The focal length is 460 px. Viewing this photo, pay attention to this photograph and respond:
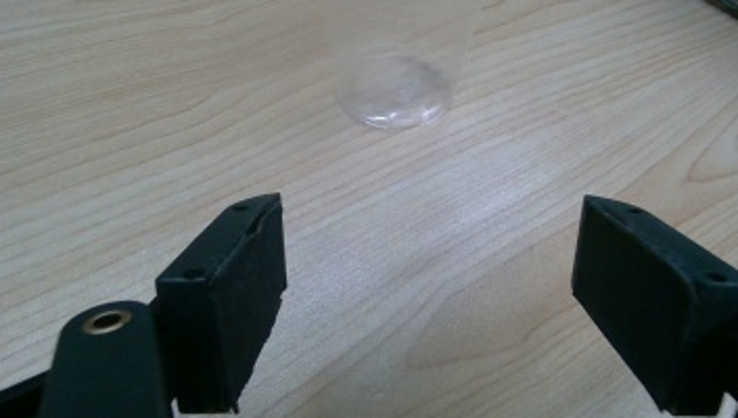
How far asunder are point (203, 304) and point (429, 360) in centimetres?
7.7

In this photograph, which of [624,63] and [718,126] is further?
[624,63]

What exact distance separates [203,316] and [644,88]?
0.205 metres

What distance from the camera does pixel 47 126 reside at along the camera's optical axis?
0.174m

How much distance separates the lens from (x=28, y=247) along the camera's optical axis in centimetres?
14.5

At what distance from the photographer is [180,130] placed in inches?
6.86

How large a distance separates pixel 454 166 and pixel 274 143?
0.222 feet

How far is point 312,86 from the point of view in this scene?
190mm

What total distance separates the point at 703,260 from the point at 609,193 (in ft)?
0.323

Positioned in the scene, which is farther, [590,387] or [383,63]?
[383,63]

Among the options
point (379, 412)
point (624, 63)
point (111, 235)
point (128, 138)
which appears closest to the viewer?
point (379, 412)

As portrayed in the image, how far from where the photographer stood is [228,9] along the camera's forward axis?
22.0 cm

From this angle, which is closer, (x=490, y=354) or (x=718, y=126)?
(x=490, y=354)

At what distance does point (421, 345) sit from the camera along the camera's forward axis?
12.9cm

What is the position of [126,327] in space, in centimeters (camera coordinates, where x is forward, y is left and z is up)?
(6.5, 3.4, -1.6)

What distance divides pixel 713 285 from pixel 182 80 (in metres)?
0.191

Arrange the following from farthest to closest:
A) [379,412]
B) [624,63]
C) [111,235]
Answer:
[624,63]
[111,235]
[379,412]

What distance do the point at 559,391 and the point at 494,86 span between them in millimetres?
124

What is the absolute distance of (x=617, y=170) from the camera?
168 mm

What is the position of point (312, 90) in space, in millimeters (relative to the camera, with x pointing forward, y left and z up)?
(189, 23, 49)

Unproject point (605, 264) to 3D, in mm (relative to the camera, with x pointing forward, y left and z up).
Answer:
(87, -46, -11)

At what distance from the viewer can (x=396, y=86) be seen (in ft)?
0.524

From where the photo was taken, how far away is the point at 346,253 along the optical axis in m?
0.145
